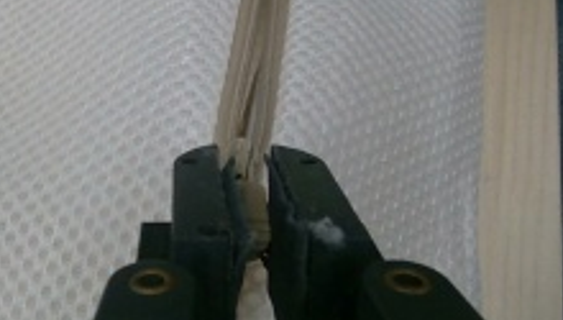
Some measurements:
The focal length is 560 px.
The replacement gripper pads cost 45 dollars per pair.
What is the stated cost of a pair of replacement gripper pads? 45 dollars per pair
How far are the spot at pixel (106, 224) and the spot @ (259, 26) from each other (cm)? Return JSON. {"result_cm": 7.3}
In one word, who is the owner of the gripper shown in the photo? Unknown
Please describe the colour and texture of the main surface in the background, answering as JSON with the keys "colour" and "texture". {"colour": "white", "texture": "dimpled"}
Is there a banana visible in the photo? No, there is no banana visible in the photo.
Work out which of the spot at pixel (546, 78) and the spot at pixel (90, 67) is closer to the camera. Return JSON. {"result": "spot at pixel (90, 67)"}
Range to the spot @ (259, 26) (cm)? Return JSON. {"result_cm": 16.6}
